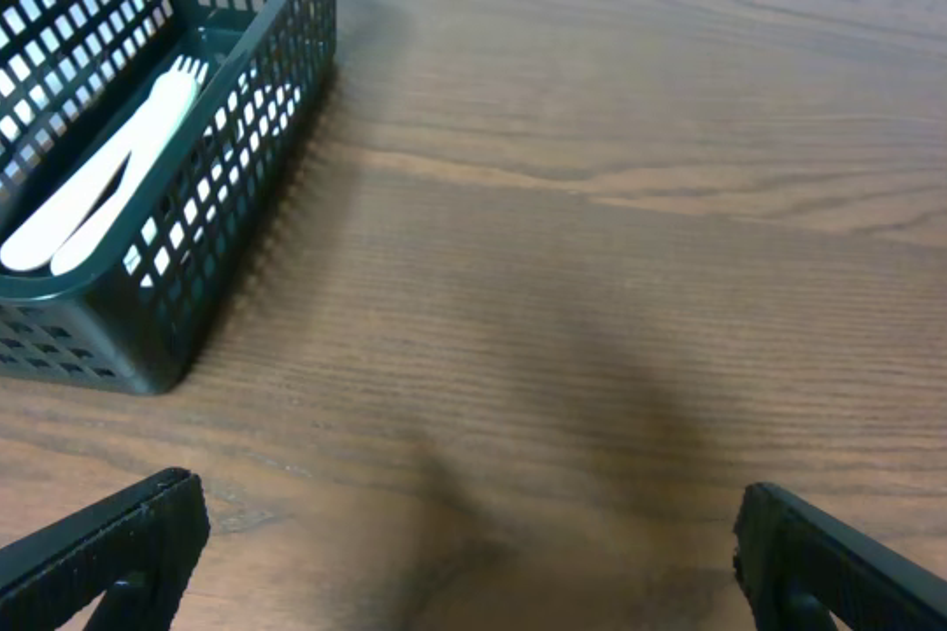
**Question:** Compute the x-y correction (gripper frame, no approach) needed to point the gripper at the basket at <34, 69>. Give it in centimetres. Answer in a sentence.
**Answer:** The gripper should go 21cm left and 7cm up.

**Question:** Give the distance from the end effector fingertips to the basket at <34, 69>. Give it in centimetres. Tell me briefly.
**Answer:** 31cm from the fingertips.

